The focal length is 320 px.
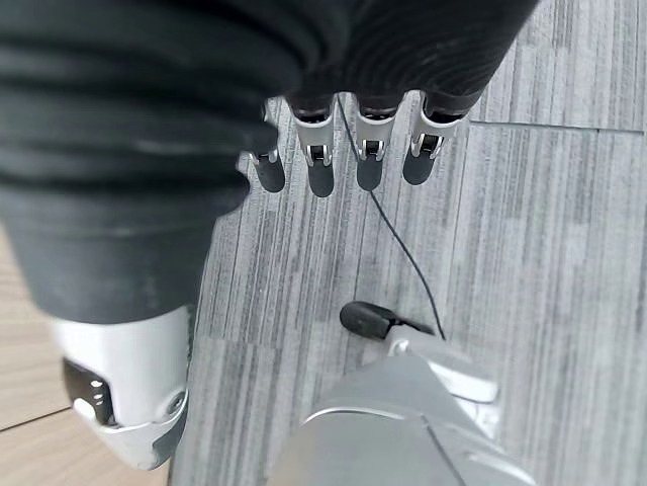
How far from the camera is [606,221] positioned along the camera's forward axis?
56.4 cm

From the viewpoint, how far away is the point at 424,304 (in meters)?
0.61

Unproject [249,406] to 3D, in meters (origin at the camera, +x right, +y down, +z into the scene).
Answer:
(-0.121, 0.308, 0.667)

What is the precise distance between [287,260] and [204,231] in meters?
0.60

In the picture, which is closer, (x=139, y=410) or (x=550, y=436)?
(x=139, y=410)

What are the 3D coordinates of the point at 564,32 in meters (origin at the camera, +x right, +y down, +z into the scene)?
(0.482, -0.421, 0.589)

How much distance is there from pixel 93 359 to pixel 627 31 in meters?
0.92

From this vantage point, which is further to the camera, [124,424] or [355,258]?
[355,258]

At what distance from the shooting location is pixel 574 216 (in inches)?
22.60

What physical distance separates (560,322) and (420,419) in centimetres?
53.9

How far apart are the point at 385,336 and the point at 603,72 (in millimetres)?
626

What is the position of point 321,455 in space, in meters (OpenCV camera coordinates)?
(0.007, 0.099, 0.161)

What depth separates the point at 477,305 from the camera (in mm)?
597

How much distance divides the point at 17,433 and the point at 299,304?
0.44 metres

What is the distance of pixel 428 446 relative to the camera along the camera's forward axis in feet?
0.55

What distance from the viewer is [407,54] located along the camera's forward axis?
0.07 m

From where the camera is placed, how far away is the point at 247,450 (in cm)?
66.4

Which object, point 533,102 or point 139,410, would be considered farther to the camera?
point 533,102

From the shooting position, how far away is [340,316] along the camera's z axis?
638 millimetres

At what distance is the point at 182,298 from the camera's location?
0.235 feet

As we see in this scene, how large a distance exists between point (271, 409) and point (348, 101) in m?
0.65
